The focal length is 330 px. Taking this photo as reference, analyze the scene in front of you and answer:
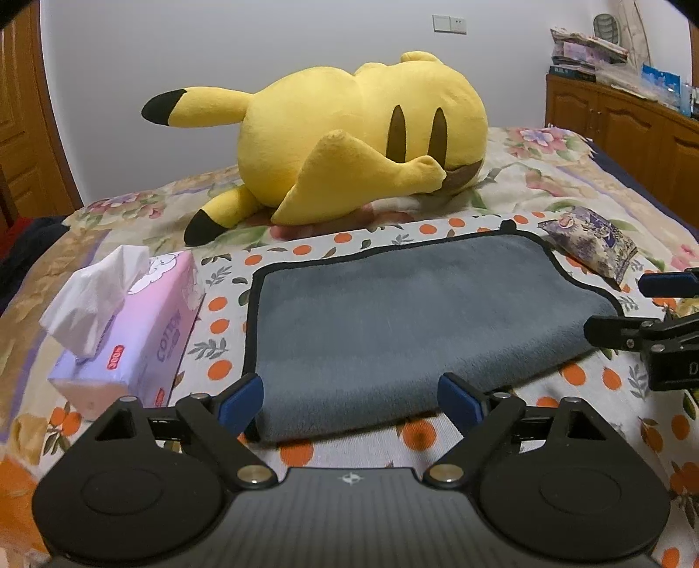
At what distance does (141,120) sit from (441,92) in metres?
1.424

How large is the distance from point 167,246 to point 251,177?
18.4 centimetres

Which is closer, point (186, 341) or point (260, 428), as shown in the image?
point (260, 428)

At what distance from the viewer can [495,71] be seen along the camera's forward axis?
1208 mm

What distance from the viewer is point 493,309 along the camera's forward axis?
9.46 inches

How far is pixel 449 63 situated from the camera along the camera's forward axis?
117.9cm

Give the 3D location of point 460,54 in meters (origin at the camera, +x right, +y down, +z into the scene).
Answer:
(0.511, -1.178, 1.148)

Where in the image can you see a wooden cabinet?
(620, 127)

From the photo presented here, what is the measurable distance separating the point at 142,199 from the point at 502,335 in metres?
0.766

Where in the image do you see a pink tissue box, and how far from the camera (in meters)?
(131, 332), 0.191 meters

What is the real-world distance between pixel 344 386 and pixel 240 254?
24.4cm

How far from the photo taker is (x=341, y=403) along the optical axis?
182 mm

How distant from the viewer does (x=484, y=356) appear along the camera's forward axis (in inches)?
7.78

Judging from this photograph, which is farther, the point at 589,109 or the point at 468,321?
the point at 589,109

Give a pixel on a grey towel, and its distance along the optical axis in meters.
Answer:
(393,315), 0.246 meters

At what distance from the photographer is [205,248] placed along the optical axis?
0.432m

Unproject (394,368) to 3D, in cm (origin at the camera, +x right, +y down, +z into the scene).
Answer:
(2.6, 4.1, 19.9)

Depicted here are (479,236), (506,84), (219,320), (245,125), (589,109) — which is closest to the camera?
(219,320)

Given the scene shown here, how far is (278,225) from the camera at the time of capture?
0.438m

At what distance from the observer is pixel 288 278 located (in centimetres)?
29.6

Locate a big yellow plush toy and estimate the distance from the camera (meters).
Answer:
(350, 140), 0.317 meters

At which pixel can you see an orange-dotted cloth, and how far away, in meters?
(306, 251), 0.357 meters
